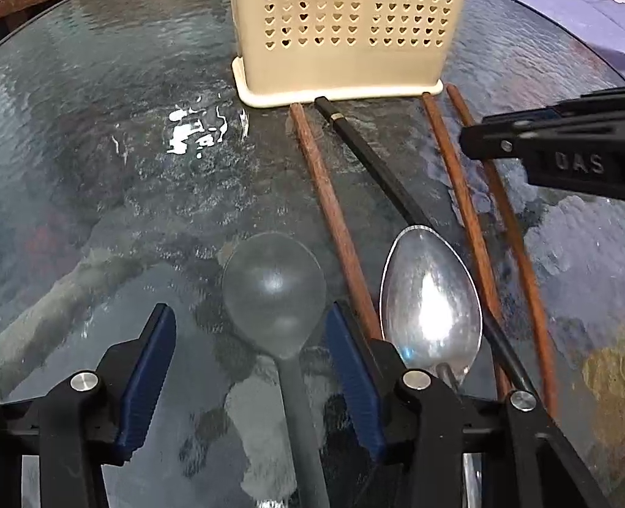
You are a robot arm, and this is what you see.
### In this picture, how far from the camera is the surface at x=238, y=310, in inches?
~5.3 in

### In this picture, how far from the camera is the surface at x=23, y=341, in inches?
~4.5 in

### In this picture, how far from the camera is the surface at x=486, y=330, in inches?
~5.1 in

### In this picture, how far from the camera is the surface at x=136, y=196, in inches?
~6.2 in

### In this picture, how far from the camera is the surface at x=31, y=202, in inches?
~5.9 in

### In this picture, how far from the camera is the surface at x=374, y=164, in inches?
~6.8 in

